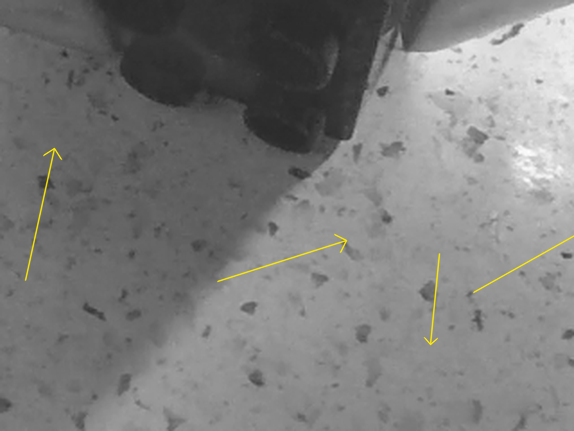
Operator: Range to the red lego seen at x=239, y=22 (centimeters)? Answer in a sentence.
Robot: The red lego seen at x=239, y=22 lies at roughly 7.4 centimeters from the camera.
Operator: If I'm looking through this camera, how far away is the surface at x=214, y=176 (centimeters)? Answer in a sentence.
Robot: Seen from the camera, the surface at x=214, y=176 lies at a depth of 9.0 centimeters.
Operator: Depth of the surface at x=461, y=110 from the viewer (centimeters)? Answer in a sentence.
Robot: Relative to the camera, the surface at x=461, y=110 sits at a depth of 9.4 centimeters.
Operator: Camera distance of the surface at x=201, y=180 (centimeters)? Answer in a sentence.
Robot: The surface at x=201, y=180 has a depth from the camera of 9.0 centimeters.
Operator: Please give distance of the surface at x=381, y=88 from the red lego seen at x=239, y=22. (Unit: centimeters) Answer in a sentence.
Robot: The real-world distance between the surface at x=381, y=88 and the red lego seen at x=239, y=22 is approximately 2.6 centimeters.
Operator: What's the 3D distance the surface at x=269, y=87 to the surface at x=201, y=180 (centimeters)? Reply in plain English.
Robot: Straight-line distance, the surface at x=269, y=87 to the surface at x=201, y=180: 1.6 centimeters.
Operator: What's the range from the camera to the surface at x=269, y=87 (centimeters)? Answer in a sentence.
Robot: The camera's distance to the surface at x=269, y=87 comes out to 8.2 centimeters.
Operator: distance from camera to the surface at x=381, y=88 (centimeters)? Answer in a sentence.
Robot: The surface at x=381, y=88 is at a depth of 9.4 centimeters.
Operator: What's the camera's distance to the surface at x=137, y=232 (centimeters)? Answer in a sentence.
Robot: The distance between the lens and the surface at x=137, y=232 is 8.7 centimeters.
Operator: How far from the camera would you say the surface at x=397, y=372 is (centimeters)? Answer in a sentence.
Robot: From the lens, the surface at x=397, y=372 is about 8.3 centimeters away.
